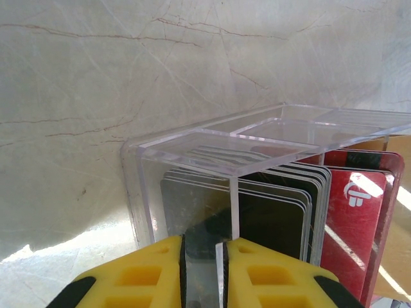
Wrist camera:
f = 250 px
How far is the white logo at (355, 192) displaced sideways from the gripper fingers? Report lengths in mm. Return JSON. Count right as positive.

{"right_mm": 57}

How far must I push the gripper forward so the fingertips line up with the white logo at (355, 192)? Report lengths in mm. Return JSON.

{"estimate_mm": 10}

